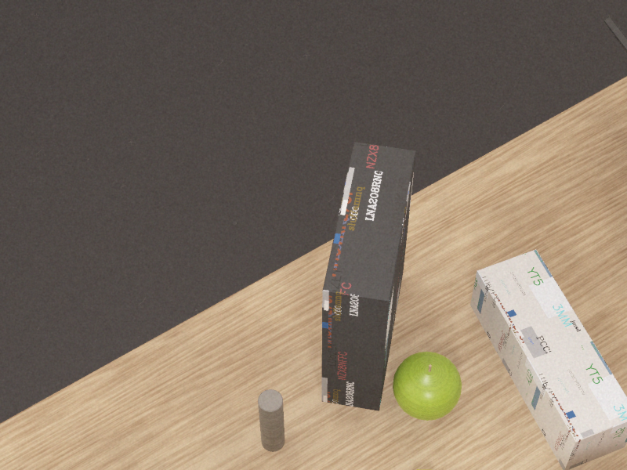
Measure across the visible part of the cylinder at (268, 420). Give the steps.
Actual span ≈ 2.3 cm
Opposite edges: (259, 421), (283, 419)
Apparent span = √((283 − 259)² + (421 − 419)²) = 24 px
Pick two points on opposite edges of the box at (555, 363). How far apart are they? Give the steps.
Actual span ≈ 21.2 cm
Opposite edges: (498, 262), (606, 453)
Apparent span = √((606 − 498)² + (453 − 262)²) = 219 px
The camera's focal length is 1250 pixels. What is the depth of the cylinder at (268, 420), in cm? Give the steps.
Distance = focal length × actual span / apparent span = 1250 × 2.3 / 24 = 119.8 cm
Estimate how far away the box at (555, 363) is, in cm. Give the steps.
Distance = focal length × actual span / apparent span = 1250 × 21.2 / 219 = 121.0 cm
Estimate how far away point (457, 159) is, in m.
2.29
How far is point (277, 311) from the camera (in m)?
1.30
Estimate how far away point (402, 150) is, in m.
1.16
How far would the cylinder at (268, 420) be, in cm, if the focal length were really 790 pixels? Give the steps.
Distance = focal length × actual span / apparent span = 790 × 2.3 / 24 = 75.7 cm
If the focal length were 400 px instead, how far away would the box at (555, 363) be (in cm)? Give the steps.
Distance = focal length × actual span / apparent span = 400 × 21.2 / 219 = 38.7 cm
